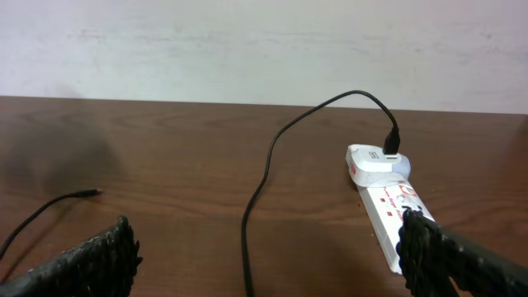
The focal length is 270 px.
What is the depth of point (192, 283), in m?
0.252
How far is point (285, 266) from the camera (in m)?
0.269
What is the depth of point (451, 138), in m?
0.503
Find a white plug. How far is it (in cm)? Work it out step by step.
Position in the image: (380, 172)
Endpoints: (367, 213), (415, 192)
Apparent size = √((415 - 367)² + (213 - 192)²) = 52 px
True size ≈ 6.7 cm
Depth = focal length × true size / apparent size = 270 × 6.7 / 52 = 34.8 cm
